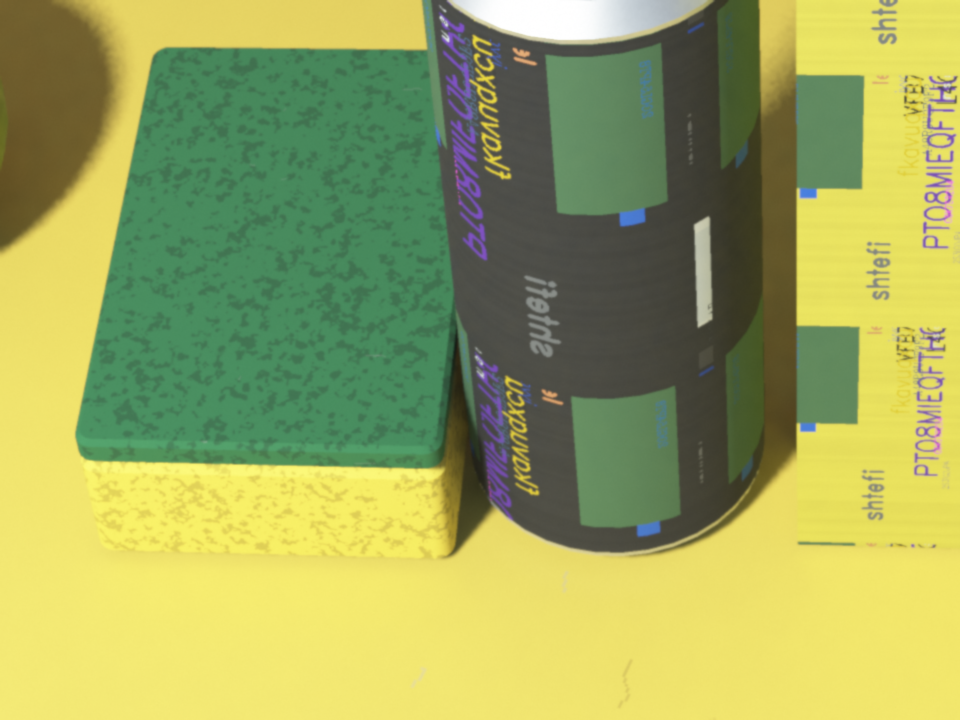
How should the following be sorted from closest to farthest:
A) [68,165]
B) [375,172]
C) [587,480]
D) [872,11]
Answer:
[872,11] < [587,480] < [375,172] < [68,165]

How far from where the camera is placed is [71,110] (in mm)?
716

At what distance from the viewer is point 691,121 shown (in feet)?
1.812

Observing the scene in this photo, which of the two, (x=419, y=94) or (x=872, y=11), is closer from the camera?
(x=872, y=11)

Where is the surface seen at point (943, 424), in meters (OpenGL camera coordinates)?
(0.078, -0.011, -0.603)

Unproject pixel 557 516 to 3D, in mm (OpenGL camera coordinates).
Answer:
(14, -27, -623)

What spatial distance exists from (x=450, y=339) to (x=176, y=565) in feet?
0.212

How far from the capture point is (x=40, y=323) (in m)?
0.679

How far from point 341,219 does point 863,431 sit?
10.6 cm

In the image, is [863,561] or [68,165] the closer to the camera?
[863,561]

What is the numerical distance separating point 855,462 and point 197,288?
0.399 ft

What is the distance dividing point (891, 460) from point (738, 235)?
0.055m

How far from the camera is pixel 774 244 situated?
67.9 centimetres

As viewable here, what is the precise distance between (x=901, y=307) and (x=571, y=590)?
8.6 cm

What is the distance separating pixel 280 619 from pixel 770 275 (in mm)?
118

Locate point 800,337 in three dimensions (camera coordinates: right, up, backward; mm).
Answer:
(53, 4, -589)

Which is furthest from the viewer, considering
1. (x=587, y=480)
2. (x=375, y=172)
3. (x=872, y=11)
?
(x=375, y=172)

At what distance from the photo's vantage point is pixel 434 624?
0.626 m

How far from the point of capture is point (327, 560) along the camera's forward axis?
0.637 m

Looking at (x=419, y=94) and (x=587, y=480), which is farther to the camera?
(x=419, y=94)

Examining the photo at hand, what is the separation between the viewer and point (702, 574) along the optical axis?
629mm

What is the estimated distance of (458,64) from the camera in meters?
0.550

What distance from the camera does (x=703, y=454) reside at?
0.614 m
